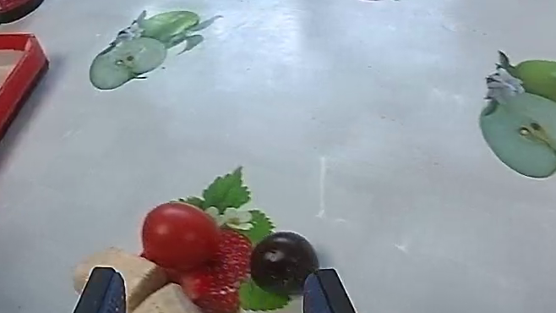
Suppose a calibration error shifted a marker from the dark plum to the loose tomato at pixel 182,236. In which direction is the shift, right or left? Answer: left
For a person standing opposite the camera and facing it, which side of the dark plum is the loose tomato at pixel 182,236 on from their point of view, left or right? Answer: right
